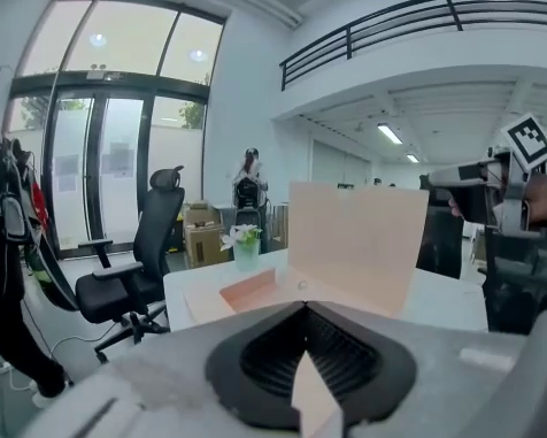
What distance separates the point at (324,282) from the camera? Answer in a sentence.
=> Seen from the camera, the point at (324,282) lies at a depth of 0.42 meters.
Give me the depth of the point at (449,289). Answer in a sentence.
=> The z-distance from the camera to the point at (449,289) is 0.32 meters.
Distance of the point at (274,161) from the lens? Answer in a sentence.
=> The point at (274,161) sits 3.21 meters from the camera.
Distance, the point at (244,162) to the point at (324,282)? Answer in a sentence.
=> Going straight from the point at (244,162) to the point at (324,282) covers 1.92 meters.
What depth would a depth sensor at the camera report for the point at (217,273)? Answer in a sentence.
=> The z-distance from the camera to the point at (217,273) is 0.50 meters.
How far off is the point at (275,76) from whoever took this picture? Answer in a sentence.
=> The point at (275,76) is at a depth of 2.80 meters.
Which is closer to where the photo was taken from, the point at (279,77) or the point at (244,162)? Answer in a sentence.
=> Of the point at (279,77) and the point at (244,162), the lower depth value goes to the point at (244,162).
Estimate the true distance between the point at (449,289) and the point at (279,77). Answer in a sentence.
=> The distance from the point at (449,289) to the point at (279,77) is 3.95 meters.
